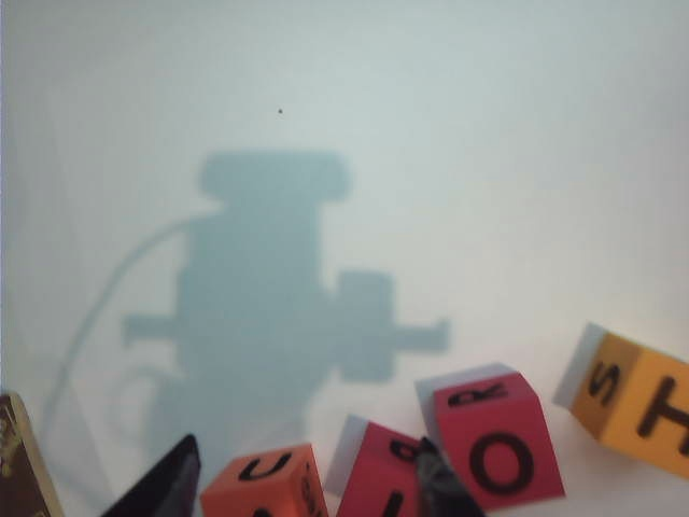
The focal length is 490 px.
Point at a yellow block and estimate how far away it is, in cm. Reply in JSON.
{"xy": [634, 400], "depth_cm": 21.8}
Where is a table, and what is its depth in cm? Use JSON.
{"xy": [432, 130], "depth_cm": 27.8}
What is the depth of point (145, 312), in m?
0.32
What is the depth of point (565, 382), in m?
0.27
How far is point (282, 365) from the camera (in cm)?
30.1
